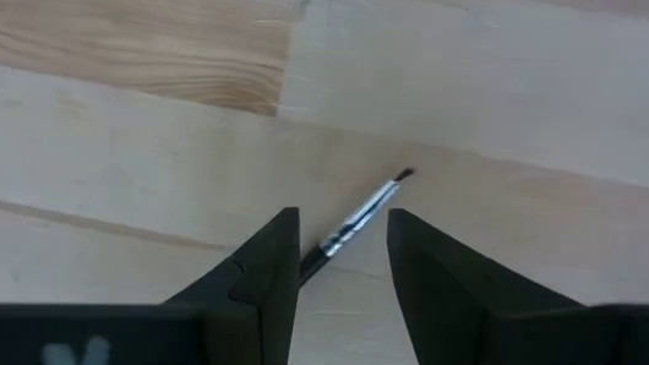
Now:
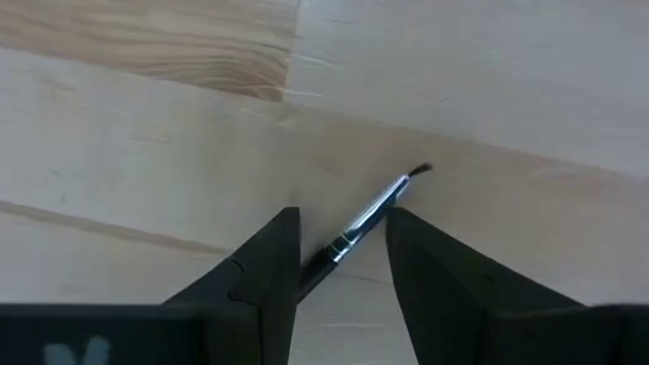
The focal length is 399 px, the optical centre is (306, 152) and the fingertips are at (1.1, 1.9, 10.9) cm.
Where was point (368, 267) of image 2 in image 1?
[360, 261]
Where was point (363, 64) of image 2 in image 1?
[348, 81]
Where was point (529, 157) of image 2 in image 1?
[508, 163]
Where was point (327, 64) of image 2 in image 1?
[317, 81]
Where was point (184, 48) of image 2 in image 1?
[189, 69]
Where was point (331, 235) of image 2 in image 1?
[325, 232]
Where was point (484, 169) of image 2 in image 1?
[462, 173]
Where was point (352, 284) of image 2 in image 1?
[344, 277]
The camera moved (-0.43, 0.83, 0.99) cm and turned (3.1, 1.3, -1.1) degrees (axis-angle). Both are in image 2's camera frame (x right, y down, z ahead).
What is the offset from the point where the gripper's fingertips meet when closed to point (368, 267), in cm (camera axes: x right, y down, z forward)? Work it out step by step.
In image 1: (360, 261)
Lens distortion: small
Without the rotation = (360, 261) rotated by (-3.1, -1.3, 1.1) degrees = (349, 285)
Disparity in x = 349 - 368 = -19 px
Pixels from centre = 349 - 306 = 43 px
Depth = (focal length × move right - pixels from centre × move ahead) / disparity = (399 × (-0.43) - 43 × 0.99) / (-19) = (-171.57 - 42.57) / (-19) = -214.14 / (-19) = 11.3 cm
Right of the camera = (x - centre x) × depth / focal length = (368 - 306) × 11.3 / 399 = 1.8 cm
Down from the camera = (y - centre y) × depth / focal length = (267 - 152) × 11.3 / 399 = 3.3 cm
From the fingertips = (right, down, depth) - fingertips = (1.8, 3.3, 11.3) - (1.1, 1.9, 10.9) = (0.7, 1.4, 0.4) cm
Between the fingers? maybe
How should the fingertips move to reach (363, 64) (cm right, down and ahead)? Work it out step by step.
In image 1: (348, 81)
Lens distortion: small
Without the rotation = (348, 81) rotated by (-3.1, -1.3, 1.1) degrees = (340, 104)
Disparity in y = 104 - 64 = 40 px
Pixels from centre = 104 - 152 = -48 px
Depth = (focal length × move down - pixels from centre × move ahead) / disparity = (399 × 0.83 - (-48) × 0.99) / 40 = (331.17 - (-47.52)) / 40 = 378.69 / 40 = 9.5 cm
Right of the camera = (x - centre x) × depth / focal length = (363 - 306) × 9.5 / 399 = 1.4 cm
Down from the camera = (y - centre y) × depth / focal length = (64 - 152) × 9.5 / 399 = -2.1 cm
From the fingertips = (right, down, depth) - fingertips = (1.4, -2.1, 9.5) - (1.1, 1.9, 10.9) = (0.3, -4.0, -1.4) cm
Between the fingers? no
